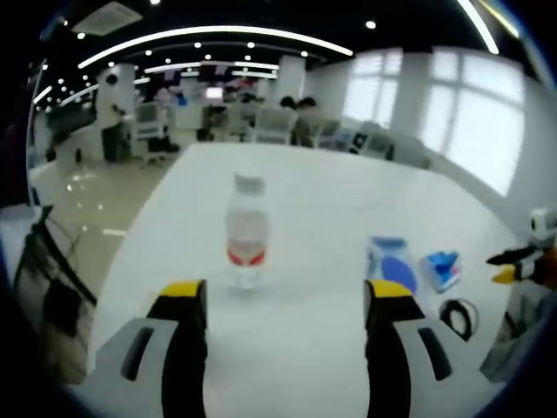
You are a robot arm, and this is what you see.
farther-by the surface at (417, 161) vs the surface at (220, 222) (m): 1.03
farther-by the surface at (270, 77) vs the surface at (155, 215) (m): 4.32
farther-by the surface at (323, 88) vs the surface at (399, 113) (m): 2.28
depth reading for the surface at (324, 91) (m): 4.72
dist the surface at (399, 113) to the surface at (155, 215) (m): 3.46
